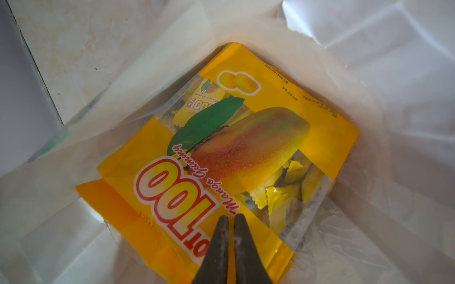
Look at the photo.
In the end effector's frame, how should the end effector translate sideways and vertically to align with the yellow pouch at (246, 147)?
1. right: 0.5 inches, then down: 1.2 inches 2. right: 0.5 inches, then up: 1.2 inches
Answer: 2
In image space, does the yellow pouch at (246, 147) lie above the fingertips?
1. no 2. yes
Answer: 2
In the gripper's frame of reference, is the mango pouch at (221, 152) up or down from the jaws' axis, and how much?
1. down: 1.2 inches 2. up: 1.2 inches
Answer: 2
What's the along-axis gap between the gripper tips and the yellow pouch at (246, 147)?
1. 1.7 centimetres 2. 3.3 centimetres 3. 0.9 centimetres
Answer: 2
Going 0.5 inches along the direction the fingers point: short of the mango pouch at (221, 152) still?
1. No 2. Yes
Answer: 2
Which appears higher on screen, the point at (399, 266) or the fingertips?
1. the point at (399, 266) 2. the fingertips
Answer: 2
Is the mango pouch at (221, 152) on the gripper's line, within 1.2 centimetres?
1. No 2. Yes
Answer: 1
